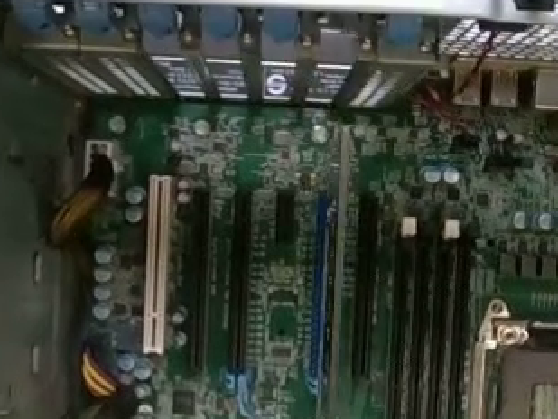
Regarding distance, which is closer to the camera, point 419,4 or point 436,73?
point 419,4

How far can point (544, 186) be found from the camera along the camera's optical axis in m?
0.357

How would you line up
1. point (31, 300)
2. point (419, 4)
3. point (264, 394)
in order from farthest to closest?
point (264, 394)
point (31, 300)
point (419, 4)

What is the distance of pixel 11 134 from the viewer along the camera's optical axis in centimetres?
25.9

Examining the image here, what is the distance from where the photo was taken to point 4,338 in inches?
10.21

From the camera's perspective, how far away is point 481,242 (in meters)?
0.356

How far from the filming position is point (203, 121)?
35.3 centimetres

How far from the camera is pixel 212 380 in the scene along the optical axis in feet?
1.162

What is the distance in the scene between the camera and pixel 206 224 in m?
0.346

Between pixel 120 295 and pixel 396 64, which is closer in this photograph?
pixel 396 64

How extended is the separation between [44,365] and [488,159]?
0.232m

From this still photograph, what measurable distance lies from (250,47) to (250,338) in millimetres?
161

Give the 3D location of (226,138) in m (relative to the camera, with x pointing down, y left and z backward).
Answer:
(-0.035, 0.026, -0.355)

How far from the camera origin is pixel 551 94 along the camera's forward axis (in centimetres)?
32.9

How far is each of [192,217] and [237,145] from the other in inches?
1.67

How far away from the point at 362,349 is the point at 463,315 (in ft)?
0.173

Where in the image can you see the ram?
[338,280]

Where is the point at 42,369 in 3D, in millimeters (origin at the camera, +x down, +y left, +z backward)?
(70, 103, -306)
